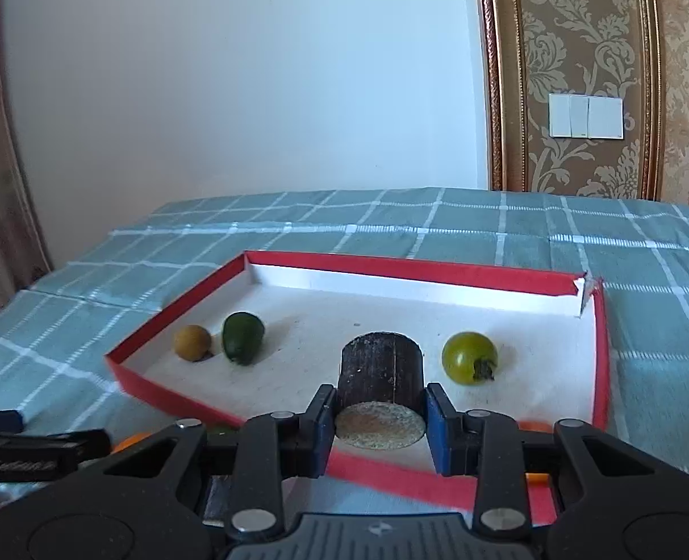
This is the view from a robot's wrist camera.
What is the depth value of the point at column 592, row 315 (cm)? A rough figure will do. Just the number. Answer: 27
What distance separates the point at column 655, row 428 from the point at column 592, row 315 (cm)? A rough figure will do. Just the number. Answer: 11
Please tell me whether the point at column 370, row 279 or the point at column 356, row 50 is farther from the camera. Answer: point at column 356, row 50
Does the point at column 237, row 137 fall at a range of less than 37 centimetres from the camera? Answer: nope
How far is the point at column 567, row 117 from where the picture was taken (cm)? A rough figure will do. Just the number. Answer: 72
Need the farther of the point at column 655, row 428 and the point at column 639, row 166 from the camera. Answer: point at column 639, row 166
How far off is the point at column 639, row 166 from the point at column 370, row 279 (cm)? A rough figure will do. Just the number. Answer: 76
